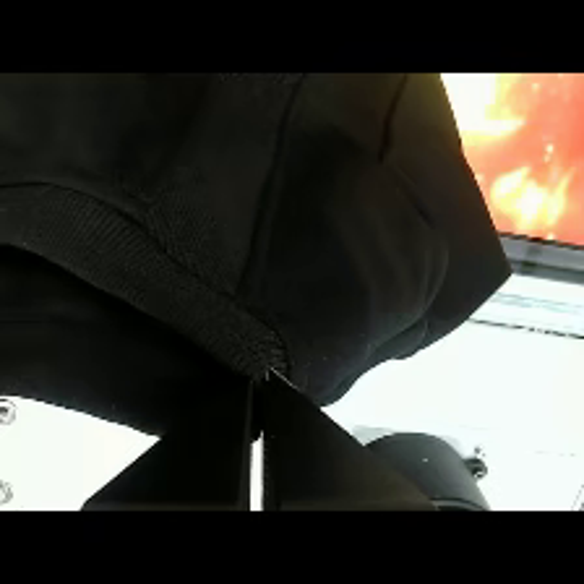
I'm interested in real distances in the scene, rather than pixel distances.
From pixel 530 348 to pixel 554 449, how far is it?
3.74 inches

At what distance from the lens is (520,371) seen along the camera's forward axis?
438 mm

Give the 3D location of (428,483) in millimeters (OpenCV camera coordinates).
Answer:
(115, 105, 390)

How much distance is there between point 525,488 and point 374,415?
5.77 inches

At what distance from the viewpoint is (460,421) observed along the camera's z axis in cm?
45.1

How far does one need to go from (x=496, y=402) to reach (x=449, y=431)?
0.040 meters

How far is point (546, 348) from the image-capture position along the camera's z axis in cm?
43.1

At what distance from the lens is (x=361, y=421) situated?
1.463 feet

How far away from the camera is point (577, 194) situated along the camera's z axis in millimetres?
383

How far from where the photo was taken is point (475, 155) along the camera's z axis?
1.209ft

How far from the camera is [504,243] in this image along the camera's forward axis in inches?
15.63

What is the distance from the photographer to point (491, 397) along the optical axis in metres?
0.445

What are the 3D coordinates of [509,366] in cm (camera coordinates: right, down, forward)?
(18.7, 3.1, 43.5)

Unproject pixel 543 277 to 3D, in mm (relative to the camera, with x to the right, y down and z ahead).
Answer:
(198, -31, 409)

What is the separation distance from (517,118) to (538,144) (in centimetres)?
2.2

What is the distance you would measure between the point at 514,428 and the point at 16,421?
0.372 meters

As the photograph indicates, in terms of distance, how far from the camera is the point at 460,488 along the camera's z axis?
15.42 inches

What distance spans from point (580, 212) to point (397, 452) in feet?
0.659
